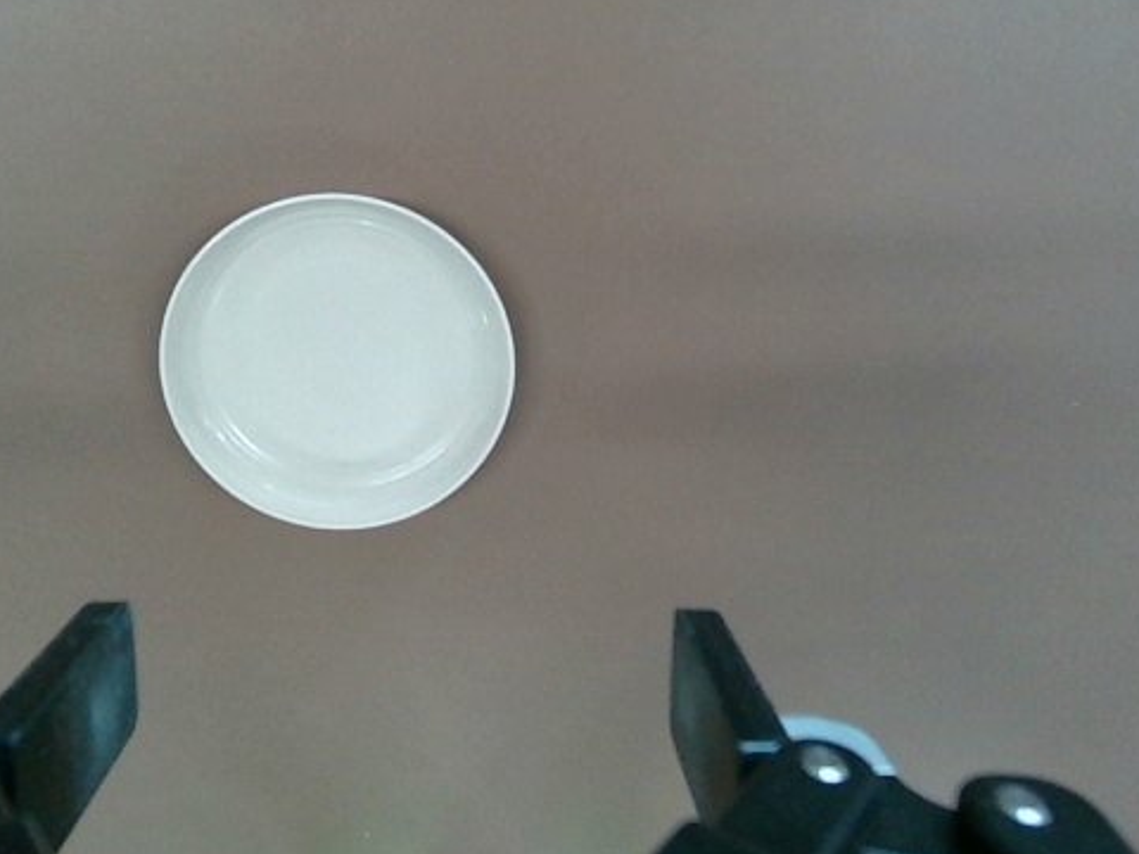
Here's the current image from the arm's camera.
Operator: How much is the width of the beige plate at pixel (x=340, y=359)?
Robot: 200mm wide.
